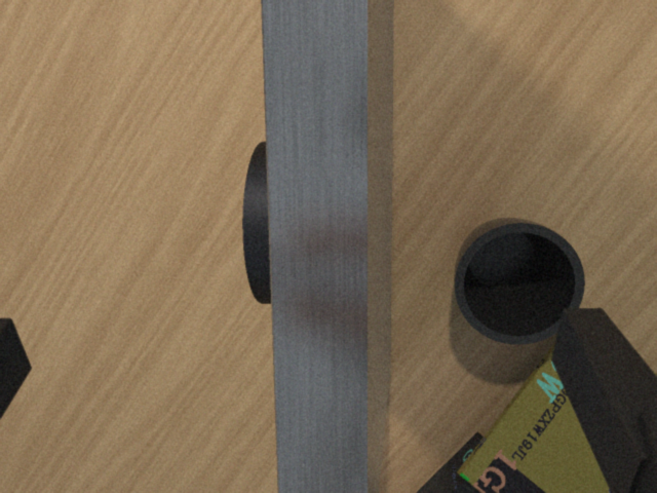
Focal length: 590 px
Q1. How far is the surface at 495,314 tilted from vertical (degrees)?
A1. 6

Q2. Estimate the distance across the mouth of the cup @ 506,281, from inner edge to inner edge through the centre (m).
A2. 0.042

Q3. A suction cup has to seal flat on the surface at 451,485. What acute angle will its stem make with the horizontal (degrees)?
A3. 1

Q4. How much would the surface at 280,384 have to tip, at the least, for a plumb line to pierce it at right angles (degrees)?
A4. 2

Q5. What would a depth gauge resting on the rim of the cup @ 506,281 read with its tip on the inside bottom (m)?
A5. 0.048

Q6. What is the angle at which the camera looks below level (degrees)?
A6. 76

